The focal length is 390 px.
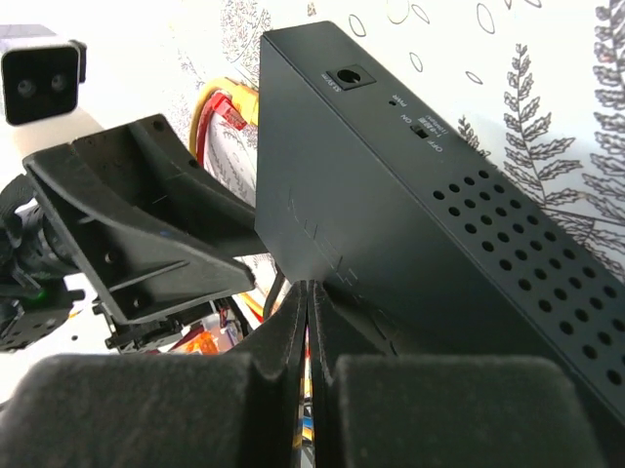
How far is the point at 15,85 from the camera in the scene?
188 mm

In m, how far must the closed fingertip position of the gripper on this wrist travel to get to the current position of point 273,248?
0.036

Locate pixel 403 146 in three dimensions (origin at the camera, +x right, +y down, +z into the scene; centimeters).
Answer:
(2.1, -2.1, 9.0)

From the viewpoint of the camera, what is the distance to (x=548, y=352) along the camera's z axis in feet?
0.223

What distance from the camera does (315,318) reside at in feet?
0.337

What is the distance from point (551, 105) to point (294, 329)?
7.4 cm

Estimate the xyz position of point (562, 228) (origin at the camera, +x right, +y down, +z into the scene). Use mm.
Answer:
(54, -2, 82)

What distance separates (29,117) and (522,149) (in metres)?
0.237

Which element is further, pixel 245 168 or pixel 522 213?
pixel 245 168

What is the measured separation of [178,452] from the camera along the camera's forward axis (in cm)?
2.9

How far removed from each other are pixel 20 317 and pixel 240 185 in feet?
0.604

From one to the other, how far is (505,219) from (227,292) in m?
0.149

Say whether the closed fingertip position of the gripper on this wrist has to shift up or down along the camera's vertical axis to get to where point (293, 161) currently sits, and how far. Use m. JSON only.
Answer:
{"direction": "up", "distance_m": 0.044}

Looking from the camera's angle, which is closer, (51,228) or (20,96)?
(20,96)

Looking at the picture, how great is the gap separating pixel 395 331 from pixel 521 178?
0.052m

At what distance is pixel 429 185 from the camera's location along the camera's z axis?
0.083 m

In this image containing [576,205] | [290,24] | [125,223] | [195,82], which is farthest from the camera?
[195,82]

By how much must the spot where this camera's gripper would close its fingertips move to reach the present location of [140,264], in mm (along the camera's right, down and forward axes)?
(-93, -5, 59)

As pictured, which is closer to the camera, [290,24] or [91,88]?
[290,24]

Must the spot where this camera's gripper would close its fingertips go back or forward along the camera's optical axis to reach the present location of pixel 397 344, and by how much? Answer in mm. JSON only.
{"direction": "back", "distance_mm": 38}

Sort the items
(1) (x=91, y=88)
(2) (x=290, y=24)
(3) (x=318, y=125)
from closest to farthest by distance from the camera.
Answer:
(3) (x=318, y=125)
(2) (x=290, y=24)
(1) (x=91, y=88)

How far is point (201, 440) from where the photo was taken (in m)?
0.030

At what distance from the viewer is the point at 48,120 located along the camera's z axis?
213 millimetres

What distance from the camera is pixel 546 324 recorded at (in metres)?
0.068

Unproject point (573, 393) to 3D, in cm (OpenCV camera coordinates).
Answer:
(2.2, 1.3, 3.2)

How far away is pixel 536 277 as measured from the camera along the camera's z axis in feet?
0.242

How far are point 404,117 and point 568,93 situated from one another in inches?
1.39
